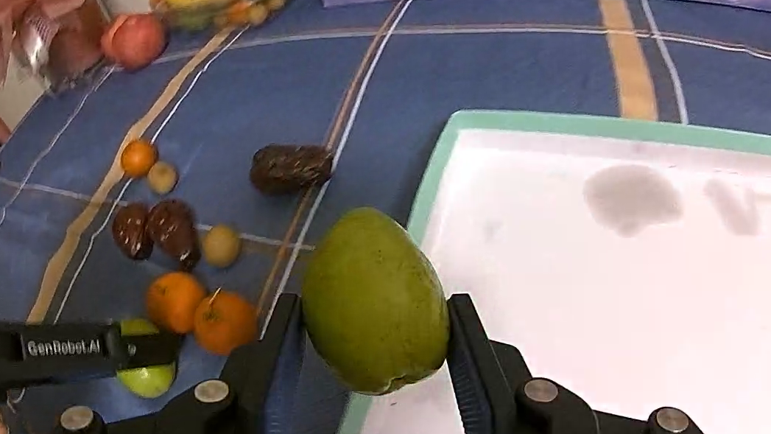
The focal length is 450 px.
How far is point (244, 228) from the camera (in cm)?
30.1
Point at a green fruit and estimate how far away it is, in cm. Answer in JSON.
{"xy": [373, 303], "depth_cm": 10.2}
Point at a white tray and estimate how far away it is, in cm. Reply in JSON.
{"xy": [717, 274], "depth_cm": 18.4}
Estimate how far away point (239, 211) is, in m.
0.312
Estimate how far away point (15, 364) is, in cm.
11.5
